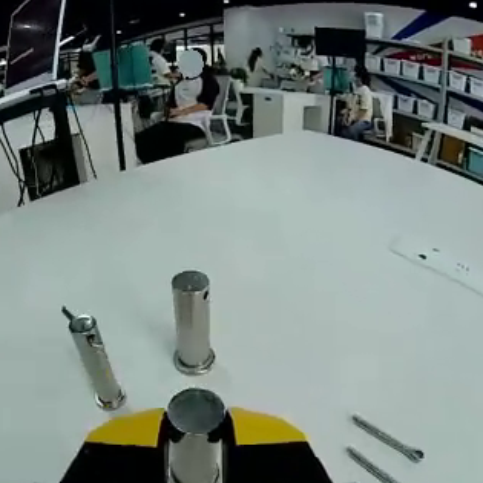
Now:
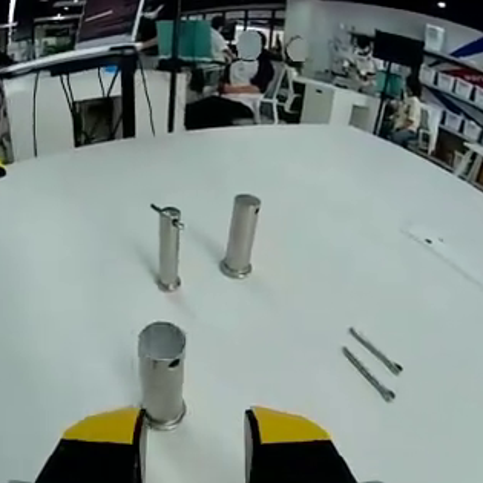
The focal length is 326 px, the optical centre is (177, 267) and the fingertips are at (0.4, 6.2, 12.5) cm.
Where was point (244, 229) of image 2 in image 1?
[196, 316]
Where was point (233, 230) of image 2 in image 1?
[182, 318]
